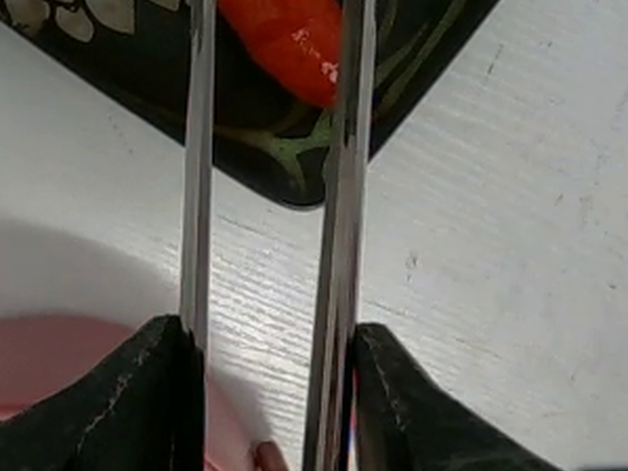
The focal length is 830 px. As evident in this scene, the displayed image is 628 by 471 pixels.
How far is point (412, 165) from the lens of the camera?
0.28m

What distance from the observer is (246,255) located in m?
0.27

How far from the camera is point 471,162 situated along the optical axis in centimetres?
28.2

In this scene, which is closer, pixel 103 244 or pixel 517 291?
pixel 103 244

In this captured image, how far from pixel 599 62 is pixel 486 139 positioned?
0.05m

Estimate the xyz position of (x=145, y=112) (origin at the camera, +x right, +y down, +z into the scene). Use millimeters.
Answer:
(-47, -34, 230)

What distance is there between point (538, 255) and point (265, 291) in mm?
99

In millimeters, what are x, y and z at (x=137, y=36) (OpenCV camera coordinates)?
(-50, -56, 234)

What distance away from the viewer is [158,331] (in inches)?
5.40

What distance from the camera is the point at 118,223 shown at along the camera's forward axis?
26.2 centimetres

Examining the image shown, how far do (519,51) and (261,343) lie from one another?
0.13 metres

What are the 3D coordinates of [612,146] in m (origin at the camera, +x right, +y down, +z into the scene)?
(0.104, -0.031, 0.291)

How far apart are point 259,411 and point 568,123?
0.15 m

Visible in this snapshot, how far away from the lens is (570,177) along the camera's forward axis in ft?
0.95

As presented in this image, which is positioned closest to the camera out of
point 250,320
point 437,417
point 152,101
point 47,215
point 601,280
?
point 437,417

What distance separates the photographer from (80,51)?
8.89 inches

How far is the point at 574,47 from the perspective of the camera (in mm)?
278

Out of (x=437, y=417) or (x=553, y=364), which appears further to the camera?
(x=553, y=364)

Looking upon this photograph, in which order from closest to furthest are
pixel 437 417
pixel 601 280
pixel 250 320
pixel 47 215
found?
pixel 437 417, pixel 47 215, pixel 250 320, pixel 601 280

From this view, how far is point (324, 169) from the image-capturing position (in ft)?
0.81

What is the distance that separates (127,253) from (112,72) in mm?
63

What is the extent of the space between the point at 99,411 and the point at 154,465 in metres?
0.03

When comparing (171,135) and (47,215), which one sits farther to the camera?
(47,215)
